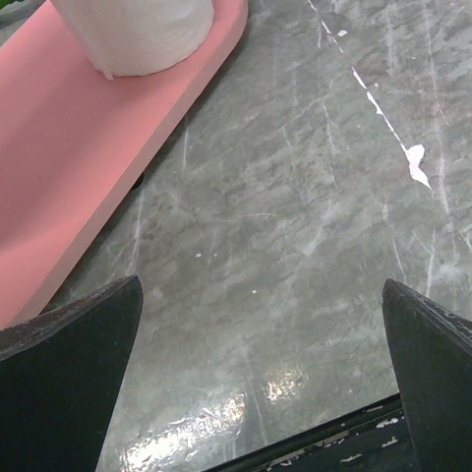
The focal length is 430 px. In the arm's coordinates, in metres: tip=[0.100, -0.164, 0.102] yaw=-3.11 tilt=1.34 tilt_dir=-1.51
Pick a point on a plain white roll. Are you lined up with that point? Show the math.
Plain white roll: pixel (138, 34)
Going straight down, the gripper lands at: (285, 347)
Gap right in the picture ≈ -0.092 m
Gap up in the picture ≈ 0.189 m
Picture right, in the arm's axes = (cos(yaw), sin(yaw)) = (cos(-3.11), sin(-3.11)) = (-1.000, -0.032)
Picture up, in the arm's axes = (-sin(yaw), cos(yaw)) = (0.032, -1.000)
Move = gap right * picture right + gap up * picture up = -0.092 * (-1.000, -0.032) + 0.189 * (0.032, -1.000) = (0.098, -0.186) m
New position = tip + move = (0.100, -0.164) + (0.098, -0.186) = (0.198, -0.350) m
Distance to move = sqrt(0.098^2 + (-0.186)^2) = 0.210 m
Lined up (within 0.02 m)? 0.210 >= 0.02, so no
